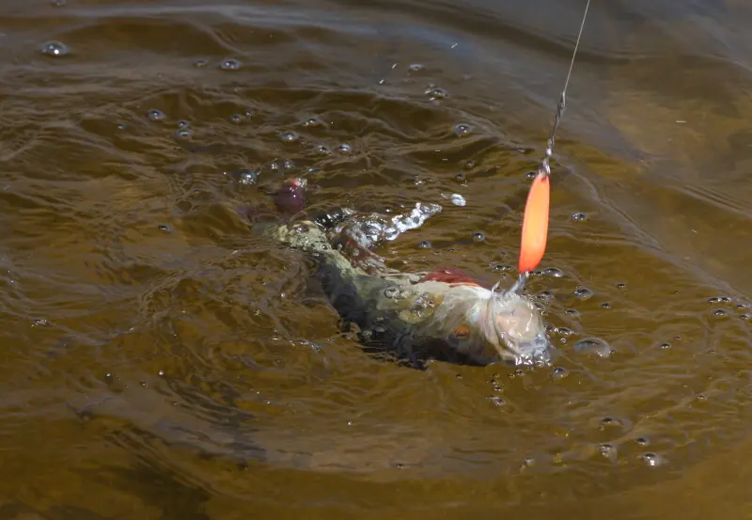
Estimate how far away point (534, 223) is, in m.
3.303
